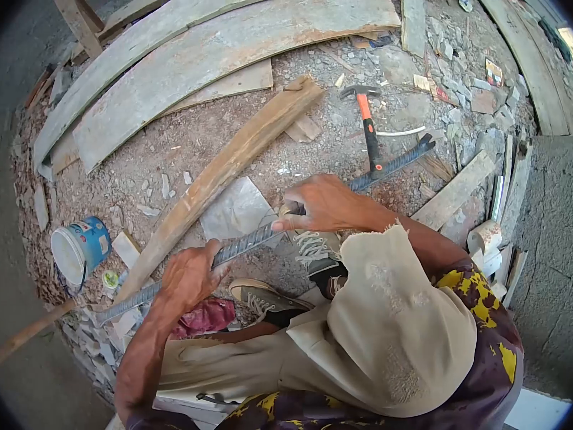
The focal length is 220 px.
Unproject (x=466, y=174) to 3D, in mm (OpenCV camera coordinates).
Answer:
(478, -109, 435)

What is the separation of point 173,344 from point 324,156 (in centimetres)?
52.7

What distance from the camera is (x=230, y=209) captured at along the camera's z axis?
54.8 centimetres

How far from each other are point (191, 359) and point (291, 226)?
312 millimetres

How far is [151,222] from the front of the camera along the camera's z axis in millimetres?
592

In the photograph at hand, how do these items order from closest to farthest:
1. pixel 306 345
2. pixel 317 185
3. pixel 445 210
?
pixel 306 345 → pixel 317 185 → pixel 445 210

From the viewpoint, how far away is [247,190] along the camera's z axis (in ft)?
1.721

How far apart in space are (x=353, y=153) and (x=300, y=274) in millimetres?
352

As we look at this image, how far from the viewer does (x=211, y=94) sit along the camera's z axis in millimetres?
438

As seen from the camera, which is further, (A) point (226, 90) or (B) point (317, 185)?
(A) point (226, 90)

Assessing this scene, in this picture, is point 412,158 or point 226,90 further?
point 226,90

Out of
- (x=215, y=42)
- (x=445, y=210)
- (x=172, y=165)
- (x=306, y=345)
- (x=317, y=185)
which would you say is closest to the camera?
(x=306, y=345)

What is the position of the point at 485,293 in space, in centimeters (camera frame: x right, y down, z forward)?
(24.7, 9.6, 17.5)

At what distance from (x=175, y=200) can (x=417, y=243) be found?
582 mm

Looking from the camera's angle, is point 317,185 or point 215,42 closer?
point 317,185

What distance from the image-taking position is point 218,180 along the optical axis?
45.2 cm

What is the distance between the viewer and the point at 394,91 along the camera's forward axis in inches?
17.80

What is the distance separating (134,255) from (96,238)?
151 millimetres

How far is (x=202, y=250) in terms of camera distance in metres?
0.312

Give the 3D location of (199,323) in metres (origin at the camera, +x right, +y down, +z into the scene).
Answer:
(-0.282, 0.346, 0.608)

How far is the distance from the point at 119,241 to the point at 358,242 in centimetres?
73.6

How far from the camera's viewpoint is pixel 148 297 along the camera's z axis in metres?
0.319

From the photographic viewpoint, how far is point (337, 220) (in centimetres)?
31.1
